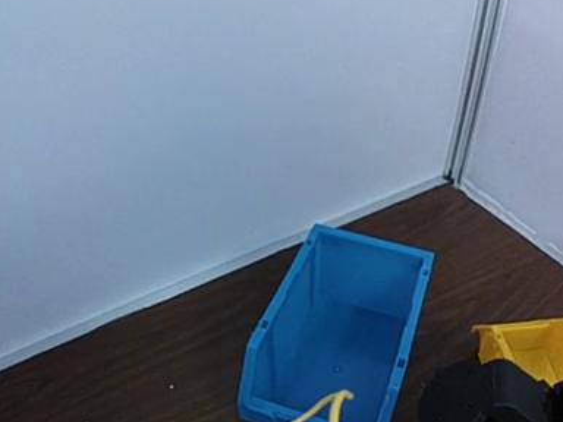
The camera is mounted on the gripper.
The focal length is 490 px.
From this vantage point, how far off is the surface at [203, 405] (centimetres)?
Approx. 52.9cm
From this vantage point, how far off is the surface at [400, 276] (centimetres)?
Approx. 59.1cm
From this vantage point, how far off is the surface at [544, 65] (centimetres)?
Approx. 69.4cm
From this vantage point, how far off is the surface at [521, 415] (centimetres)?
Approx. 24.8cm
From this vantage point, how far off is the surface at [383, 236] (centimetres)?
Approx. 76.6cm
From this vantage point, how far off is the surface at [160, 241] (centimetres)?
Approx. 65.1cm
